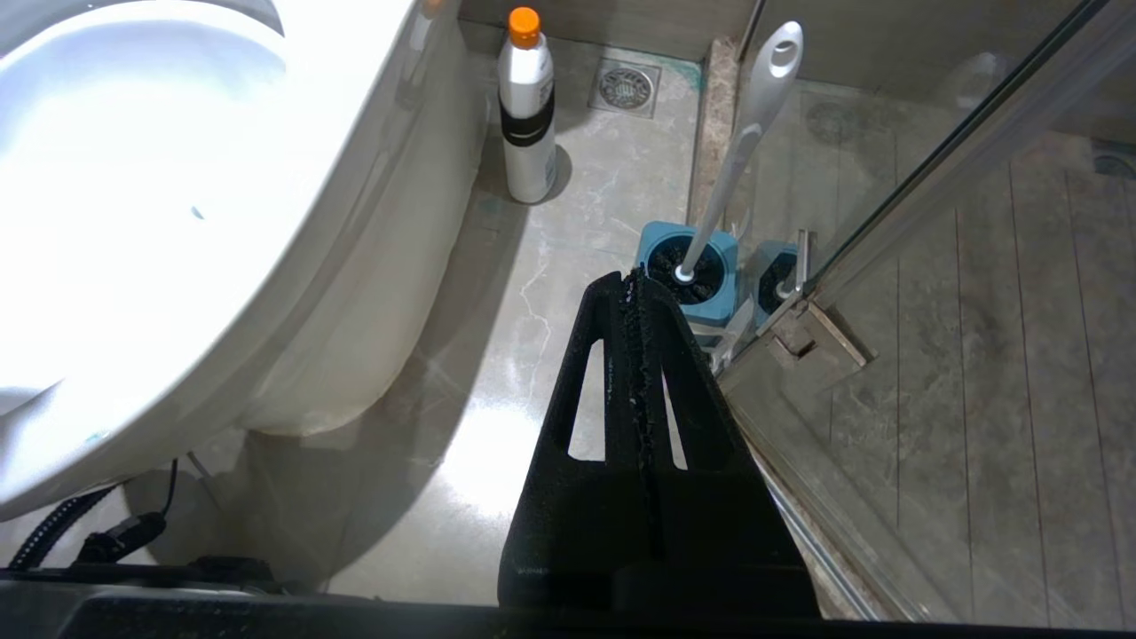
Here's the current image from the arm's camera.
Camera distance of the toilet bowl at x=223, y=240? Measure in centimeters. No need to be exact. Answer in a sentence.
Measured from the camera, the toilet bowl at x=223, y=240 is 32 cm away.
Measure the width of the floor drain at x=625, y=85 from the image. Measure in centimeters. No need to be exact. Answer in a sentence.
The estimated width of the floor drain at x=625, y=85 is 10 cm.
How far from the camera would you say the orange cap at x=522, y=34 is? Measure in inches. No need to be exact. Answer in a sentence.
Along the camera's viewing axis, the orange cap at x=522, y=34 is 23 in out.
